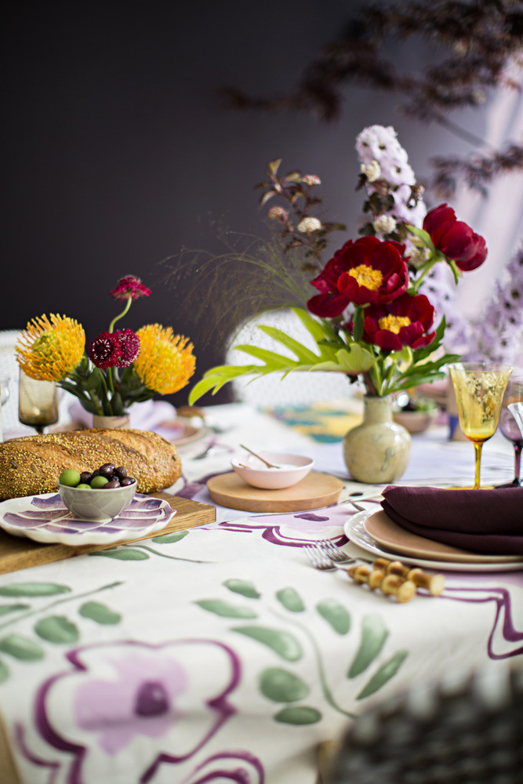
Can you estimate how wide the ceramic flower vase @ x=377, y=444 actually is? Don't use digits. Eleven centimetres
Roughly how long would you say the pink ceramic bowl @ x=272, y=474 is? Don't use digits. Twelve centimetres
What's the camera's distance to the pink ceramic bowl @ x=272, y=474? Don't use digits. One hundred forty-one centimetres
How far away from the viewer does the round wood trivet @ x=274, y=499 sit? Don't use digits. One hundred thirty-seven centimetres
